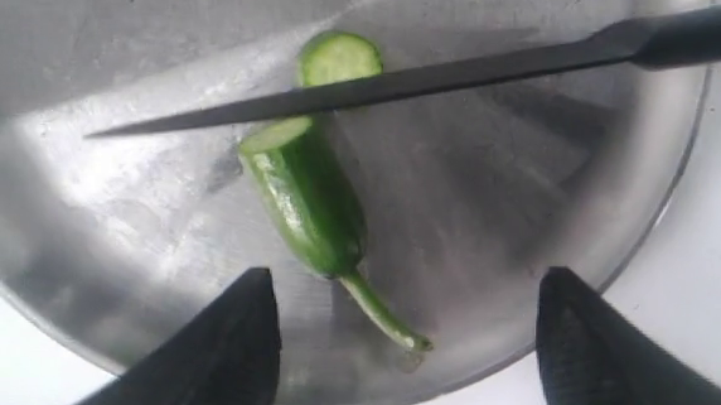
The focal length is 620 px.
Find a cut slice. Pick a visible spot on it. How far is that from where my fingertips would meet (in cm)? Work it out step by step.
Where the fingertips would meet: pixel (410, 313), depth ≈ 12.0 cm
Cut slice: pixel (338, 58), depth ≈ 19.8 cm
Ahead = object depth - fingertip depth = 19.8 - 12.0 = 7.8 cm
Right of the fingertips ≈ -2.2 cm
Down from the fingertips ≈ -6.0 cm
Straight-line distance = sqrt(ahead^2 + right^2 + down^2) = sqrt(7.8^2 + (-2.2)^2 + (-6.0)^2) = 10.1 cm
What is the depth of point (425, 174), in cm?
21.9
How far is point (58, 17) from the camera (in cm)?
19.6
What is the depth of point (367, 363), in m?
0.21
